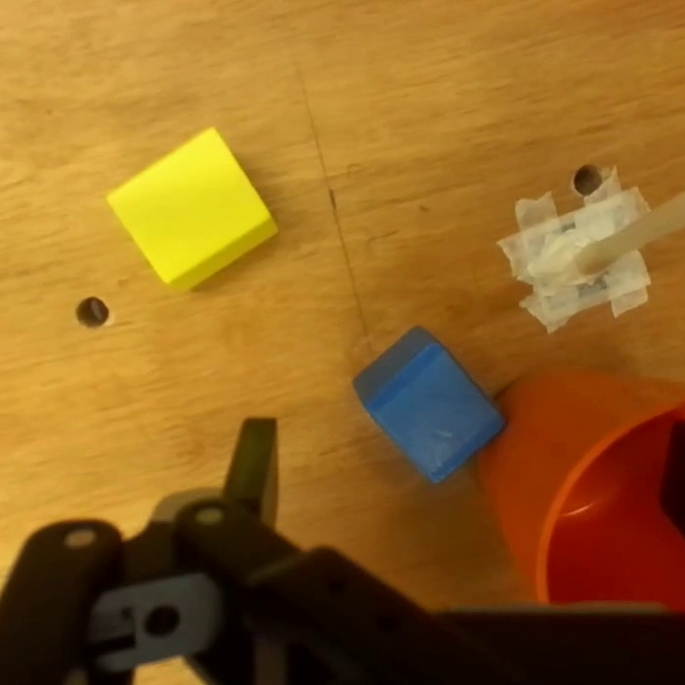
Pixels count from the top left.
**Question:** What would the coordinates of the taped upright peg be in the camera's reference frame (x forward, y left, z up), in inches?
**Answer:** 6.6, -3.0, 1.2

